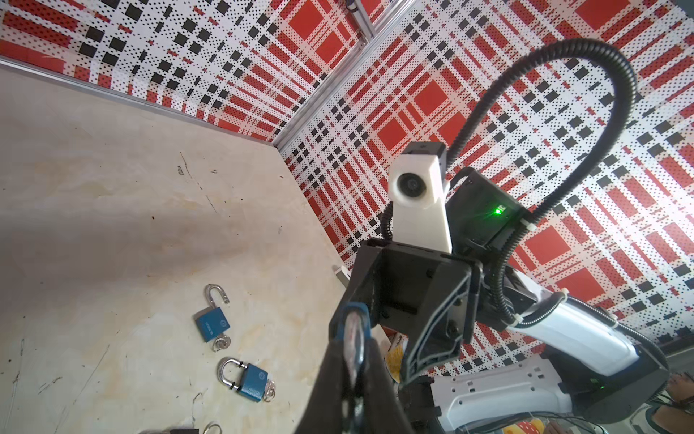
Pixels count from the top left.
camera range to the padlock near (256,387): 0.351m
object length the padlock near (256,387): 0.097m
